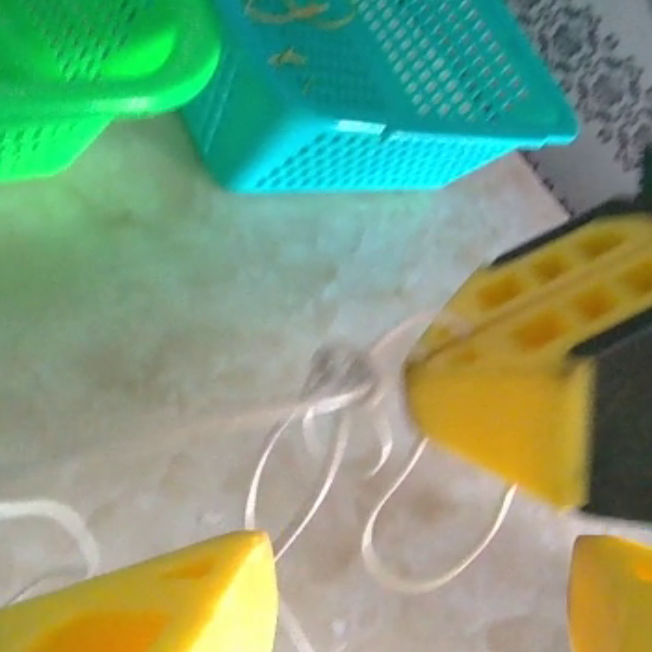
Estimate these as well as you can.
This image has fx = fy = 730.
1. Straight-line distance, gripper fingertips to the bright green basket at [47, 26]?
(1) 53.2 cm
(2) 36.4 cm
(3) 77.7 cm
(2) 36.4 cm
